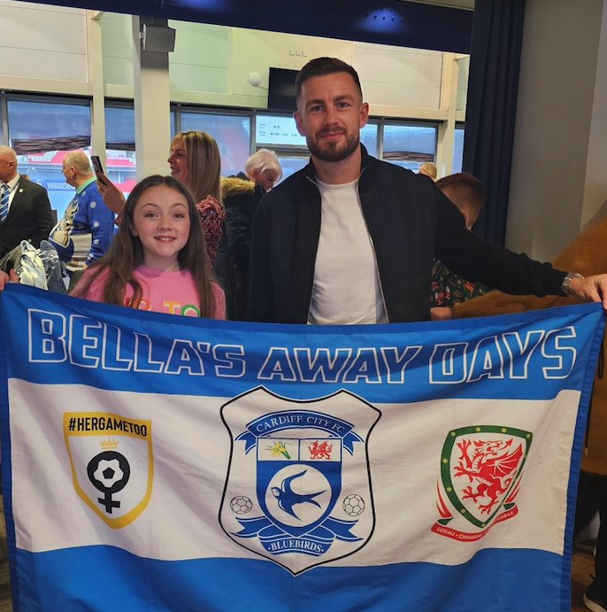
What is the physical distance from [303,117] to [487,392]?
84 centimetres

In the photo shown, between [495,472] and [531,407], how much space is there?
0.18 m

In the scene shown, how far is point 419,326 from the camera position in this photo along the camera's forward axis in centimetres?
158

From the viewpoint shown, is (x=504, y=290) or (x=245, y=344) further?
(x=504, y=290)

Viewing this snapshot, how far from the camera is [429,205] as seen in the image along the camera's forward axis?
6.08 ft

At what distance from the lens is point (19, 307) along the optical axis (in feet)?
5.02

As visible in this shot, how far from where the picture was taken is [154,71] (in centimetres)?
776

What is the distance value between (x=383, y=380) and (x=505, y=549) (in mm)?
541

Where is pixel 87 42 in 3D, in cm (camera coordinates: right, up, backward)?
(-305, 370, -971)

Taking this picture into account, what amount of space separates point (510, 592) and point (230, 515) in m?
0.73

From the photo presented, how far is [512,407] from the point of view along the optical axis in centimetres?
163

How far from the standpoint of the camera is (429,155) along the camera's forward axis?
12589 millimetres

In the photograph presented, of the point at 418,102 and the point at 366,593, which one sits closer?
the point at 366,593

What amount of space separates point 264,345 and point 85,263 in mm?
2687

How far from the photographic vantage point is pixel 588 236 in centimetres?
190

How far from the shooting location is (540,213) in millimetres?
2981

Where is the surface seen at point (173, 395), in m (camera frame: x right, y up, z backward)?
(-0.30, -0.21, -1.55)

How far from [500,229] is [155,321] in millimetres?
2043

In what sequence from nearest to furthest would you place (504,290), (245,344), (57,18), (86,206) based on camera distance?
(245,344) < (504,290) < (86,206) < (57,18)

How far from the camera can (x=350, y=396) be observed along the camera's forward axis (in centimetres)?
158

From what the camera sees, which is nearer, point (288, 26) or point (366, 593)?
point (366, 593)

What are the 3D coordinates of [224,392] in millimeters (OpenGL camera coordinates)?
(-182, -200, -1557)

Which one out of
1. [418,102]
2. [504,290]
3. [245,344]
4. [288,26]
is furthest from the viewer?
[418,102]
